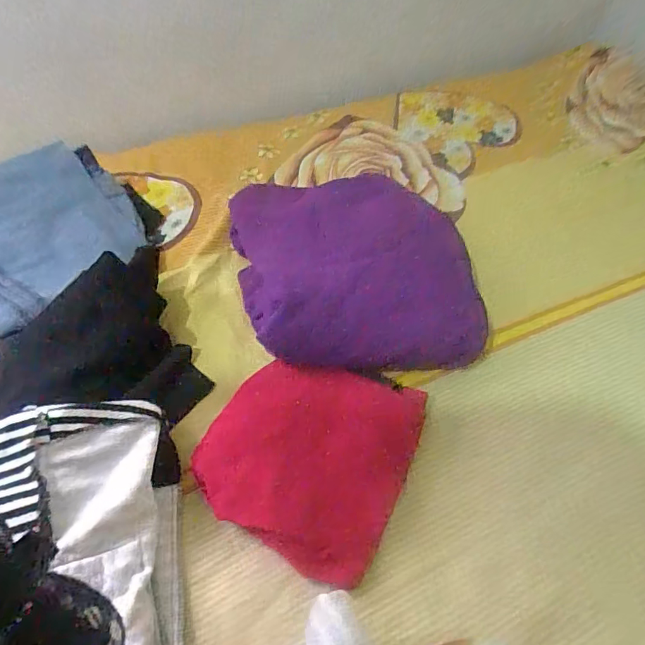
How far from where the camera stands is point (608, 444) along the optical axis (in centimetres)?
50.1

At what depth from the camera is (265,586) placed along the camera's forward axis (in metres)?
0.41

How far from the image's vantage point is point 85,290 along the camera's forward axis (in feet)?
1.69

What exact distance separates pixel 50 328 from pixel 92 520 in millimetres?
224

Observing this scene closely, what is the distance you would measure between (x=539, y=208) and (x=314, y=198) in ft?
1.27

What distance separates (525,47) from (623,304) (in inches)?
32.76

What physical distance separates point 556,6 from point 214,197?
88.0 cm

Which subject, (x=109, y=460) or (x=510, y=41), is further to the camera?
(x=510, y=41)

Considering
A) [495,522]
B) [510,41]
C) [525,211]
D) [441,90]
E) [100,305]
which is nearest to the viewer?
[495,522]

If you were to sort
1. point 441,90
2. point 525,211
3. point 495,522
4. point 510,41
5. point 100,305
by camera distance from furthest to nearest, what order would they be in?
point 510,41, point 441,90, point 525,211, point 100,305, point 495,522

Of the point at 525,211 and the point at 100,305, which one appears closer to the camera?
the point at 100,305

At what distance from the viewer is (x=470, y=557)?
0.44 m

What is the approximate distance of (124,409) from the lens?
1.445ft

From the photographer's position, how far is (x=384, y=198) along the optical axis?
622 mm

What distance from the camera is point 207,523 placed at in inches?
17.34

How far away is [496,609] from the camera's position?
0.41 meters

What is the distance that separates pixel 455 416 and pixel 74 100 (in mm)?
896

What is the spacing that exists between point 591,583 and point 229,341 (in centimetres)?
42.8

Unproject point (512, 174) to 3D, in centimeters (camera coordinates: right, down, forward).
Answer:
(31.1, -24.2, 78.4)

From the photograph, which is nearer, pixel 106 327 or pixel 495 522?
pixel 495 522

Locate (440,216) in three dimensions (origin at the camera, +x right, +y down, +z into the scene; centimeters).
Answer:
(14.8, -13.3, 60.1)

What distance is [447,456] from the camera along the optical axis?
49.5 cm

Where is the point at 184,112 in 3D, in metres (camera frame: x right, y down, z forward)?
(-0.261, -0.398, 0.910)
